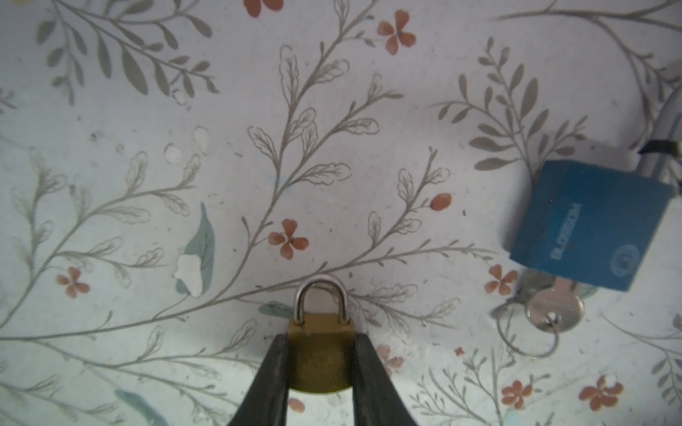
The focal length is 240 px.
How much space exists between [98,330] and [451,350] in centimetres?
14.5

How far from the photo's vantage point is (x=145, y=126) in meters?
0.08

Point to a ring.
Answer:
(556, 339)

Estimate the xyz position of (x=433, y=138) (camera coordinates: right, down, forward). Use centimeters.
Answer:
(4.0, -2.4, 8.4)

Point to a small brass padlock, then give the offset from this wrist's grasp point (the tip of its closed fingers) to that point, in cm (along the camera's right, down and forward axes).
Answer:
[319, 369], offset (0.0, 0.1, -1.1)

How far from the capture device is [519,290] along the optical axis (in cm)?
9.3

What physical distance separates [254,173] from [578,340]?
14.3 cm

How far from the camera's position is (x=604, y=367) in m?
0.10

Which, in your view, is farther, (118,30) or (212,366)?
(212,366)

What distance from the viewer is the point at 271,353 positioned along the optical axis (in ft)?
0.27

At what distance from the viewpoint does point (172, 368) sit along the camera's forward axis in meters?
0.10

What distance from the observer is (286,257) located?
3.60 inches

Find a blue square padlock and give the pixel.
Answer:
(587, 225)

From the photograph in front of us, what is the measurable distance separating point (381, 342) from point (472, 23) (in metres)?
0.11

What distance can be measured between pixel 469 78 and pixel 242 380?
13.9cm

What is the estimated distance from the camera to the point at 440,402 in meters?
0.10

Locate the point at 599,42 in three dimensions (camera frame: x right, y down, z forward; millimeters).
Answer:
(92, -52, 79)

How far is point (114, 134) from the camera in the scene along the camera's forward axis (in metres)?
0.09
